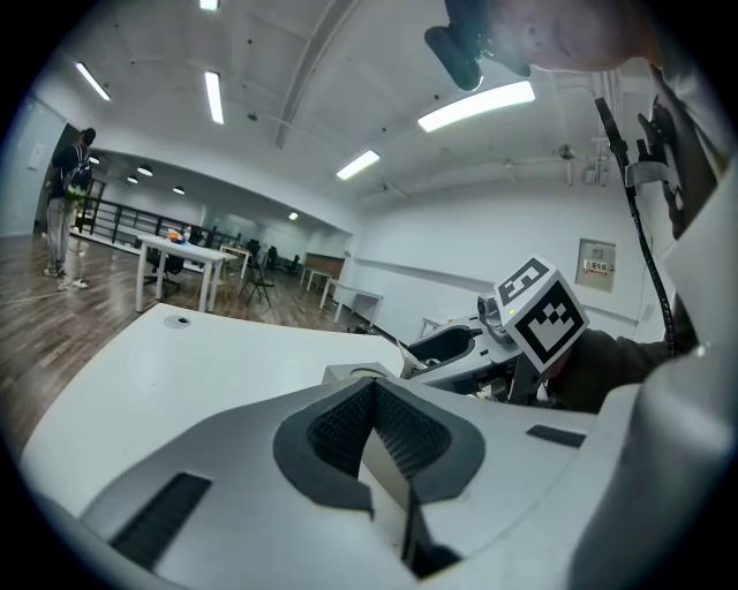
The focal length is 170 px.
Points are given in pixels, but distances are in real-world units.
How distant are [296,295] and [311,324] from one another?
181.8 cm

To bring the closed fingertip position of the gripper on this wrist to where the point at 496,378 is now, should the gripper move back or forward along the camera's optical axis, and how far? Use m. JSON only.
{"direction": "forward", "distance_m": 0.026}

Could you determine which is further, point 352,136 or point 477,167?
point 352,136

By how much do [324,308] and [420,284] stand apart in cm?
226.2

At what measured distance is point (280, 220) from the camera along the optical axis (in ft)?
16.213

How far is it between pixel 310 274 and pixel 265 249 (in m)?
1.662

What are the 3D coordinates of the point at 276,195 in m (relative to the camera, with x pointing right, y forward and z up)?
(-2.162, 3.353, 2.198)

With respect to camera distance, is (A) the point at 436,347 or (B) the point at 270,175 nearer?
(A) the point at 436,347

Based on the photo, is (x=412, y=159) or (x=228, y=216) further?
(x=228, y=216)

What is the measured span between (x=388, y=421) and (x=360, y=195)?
16.674ft

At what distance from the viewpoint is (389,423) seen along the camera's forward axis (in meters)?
0.086

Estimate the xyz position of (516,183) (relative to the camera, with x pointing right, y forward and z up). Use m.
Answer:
(2.020, 1.798, 1.532)

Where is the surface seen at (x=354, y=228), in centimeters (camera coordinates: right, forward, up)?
(-48.7, 467.1, 177.6)

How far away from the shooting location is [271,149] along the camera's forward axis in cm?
292.4

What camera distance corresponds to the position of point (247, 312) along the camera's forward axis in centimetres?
214.6

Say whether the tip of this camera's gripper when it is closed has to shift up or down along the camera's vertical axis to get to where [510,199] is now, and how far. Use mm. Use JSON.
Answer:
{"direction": "up", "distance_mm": 1372}

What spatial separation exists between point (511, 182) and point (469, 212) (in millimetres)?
795

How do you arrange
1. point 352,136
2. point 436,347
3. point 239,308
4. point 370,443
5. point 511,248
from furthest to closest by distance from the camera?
1. point 352,136
2. point 239,308
3. point 511,248
4. point 436,347
5. point 370,443

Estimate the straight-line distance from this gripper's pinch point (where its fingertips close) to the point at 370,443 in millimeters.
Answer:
133

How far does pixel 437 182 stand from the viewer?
2.778 m

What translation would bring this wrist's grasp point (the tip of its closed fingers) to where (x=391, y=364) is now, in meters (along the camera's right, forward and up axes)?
(0.050, 0.391, -0.164)

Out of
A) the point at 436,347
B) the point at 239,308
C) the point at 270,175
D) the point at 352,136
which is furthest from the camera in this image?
the point at 270,175

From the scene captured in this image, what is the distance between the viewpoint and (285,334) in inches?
17.92

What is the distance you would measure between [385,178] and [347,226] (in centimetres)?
166.8

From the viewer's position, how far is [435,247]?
9.283 ft

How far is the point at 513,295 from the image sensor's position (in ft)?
0.426

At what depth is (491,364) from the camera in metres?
0.128
